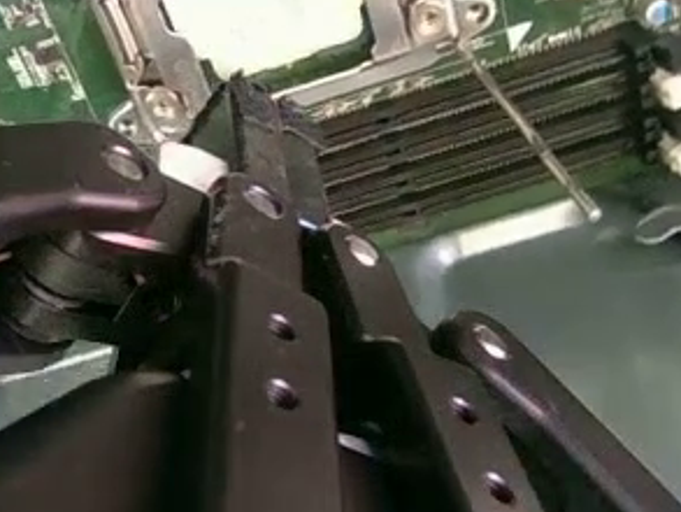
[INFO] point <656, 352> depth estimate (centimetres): 22.8
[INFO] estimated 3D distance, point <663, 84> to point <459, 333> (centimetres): 14.1
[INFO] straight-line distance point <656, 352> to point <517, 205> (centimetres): 6.0
